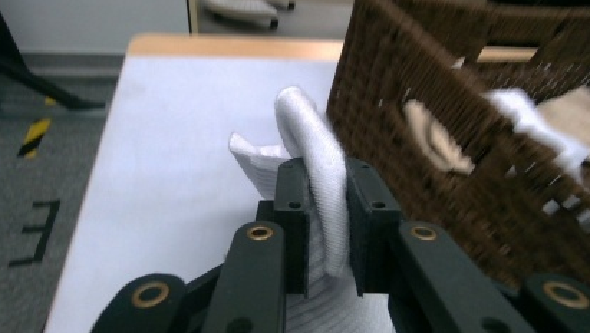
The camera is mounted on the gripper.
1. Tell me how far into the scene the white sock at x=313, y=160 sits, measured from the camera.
9.9 cm
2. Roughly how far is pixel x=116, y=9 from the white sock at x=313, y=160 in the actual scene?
144.0 cm
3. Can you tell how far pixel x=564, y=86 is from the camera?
36.8 cm
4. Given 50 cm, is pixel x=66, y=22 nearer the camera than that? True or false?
false
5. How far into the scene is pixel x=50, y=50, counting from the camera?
124.5 cm
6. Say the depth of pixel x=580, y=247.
11.2 cm
